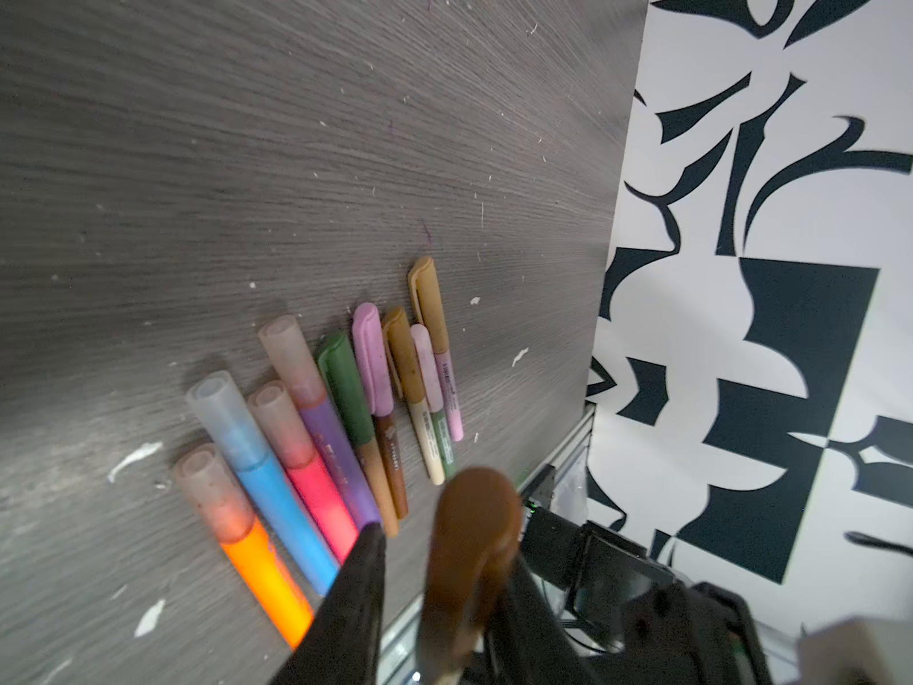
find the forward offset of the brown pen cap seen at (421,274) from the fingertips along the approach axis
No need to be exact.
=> 0.14 metres
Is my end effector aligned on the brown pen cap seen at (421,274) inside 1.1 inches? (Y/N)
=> Y
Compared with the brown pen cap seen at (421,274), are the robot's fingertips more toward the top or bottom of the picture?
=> bottom
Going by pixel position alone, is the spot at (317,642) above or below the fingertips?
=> below
